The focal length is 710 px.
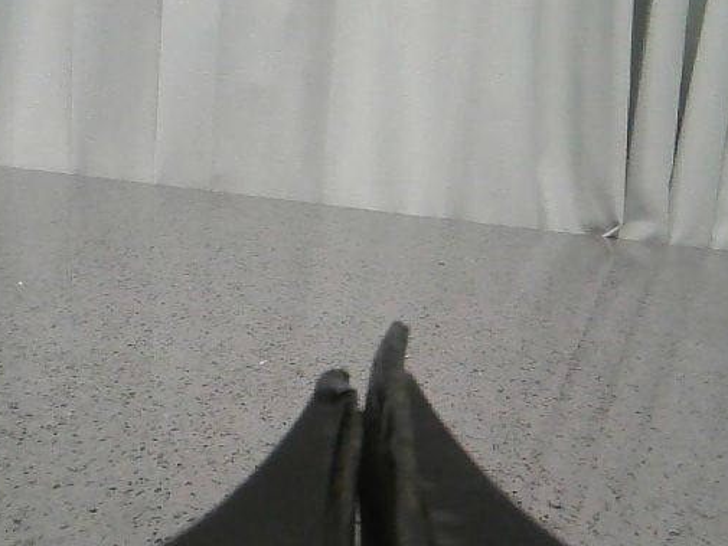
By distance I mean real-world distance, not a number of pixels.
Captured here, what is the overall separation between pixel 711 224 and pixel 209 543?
33.57 inches

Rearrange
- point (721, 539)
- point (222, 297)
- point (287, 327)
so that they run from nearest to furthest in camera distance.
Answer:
point (721, 539)
point (287, 327)
point (222, 297)

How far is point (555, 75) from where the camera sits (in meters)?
0.745

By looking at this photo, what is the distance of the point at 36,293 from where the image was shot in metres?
0.455

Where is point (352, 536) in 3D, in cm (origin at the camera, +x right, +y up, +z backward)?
(-0.1, -3.2, -8.6)

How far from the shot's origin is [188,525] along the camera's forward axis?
26.0 centimetres

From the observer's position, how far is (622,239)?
0.805 metres

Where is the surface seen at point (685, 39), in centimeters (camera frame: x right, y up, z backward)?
(34.0, 24.7, -74.4)

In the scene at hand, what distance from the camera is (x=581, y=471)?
1.067ft

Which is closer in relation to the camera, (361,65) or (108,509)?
(108,509)

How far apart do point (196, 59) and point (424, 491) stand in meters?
0.727

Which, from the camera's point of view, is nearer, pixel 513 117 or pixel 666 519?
pixel 666 519

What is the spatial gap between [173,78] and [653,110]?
1.680 feet

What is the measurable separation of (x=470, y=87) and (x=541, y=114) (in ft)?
0.272

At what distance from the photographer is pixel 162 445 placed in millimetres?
307

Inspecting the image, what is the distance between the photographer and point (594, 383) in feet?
1.373

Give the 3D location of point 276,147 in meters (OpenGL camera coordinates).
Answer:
(-0.096, 0.137, -0.773)

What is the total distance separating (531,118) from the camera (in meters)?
0.762

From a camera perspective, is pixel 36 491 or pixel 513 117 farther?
pixel 513 117

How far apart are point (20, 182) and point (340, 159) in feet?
1.078

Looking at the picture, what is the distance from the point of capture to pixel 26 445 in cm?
29.6

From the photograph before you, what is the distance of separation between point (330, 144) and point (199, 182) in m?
0.152

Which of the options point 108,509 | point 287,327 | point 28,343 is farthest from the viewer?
point 287,327
